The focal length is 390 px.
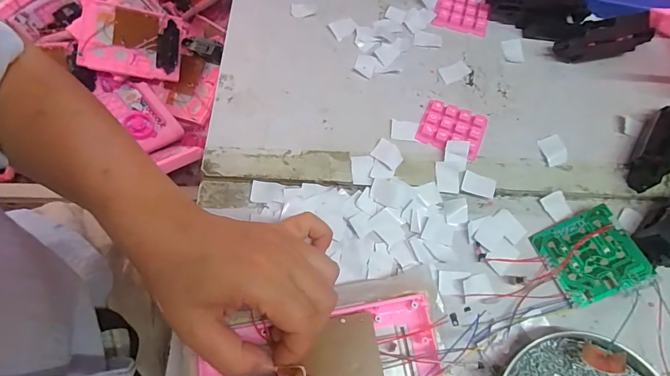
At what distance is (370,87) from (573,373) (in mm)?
302

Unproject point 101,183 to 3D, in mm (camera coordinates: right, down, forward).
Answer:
(-149, -3, 249)

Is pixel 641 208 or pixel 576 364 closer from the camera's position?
pixel 576 364

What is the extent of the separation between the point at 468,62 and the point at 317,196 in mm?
217

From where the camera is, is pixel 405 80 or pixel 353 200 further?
pixel 405 80

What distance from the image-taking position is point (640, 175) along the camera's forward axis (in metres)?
0.35

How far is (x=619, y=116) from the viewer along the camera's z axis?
388 mm

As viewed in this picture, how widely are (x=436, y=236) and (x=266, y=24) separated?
288 millimetres

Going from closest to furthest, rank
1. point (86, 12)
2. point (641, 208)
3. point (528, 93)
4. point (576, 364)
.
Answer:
point (576, 364)
point (641, 208)
point (528, 93)
point (86, 12)

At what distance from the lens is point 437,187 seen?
1.152 feet

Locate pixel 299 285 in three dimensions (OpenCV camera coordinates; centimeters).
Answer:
(-2.1, 5.8, 23.2)

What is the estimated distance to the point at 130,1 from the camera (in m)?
0.74

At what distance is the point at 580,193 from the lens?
358 mm

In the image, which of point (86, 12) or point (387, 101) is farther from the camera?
point (86, 12)

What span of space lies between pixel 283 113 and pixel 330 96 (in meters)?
0.05

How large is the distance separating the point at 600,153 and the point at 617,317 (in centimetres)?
15.2

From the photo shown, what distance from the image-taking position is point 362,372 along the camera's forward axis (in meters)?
0.27

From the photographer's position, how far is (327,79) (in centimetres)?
39.7

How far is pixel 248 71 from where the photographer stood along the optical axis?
0.40m

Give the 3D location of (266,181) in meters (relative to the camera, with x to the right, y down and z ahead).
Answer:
(-0.062, -0.006, 0.356)

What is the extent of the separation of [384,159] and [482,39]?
189mm

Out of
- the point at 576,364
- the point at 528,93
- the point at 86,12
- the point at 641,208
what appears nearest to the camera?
the point at 576,364

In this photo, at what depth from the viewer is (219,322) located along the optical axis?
228 millimetres
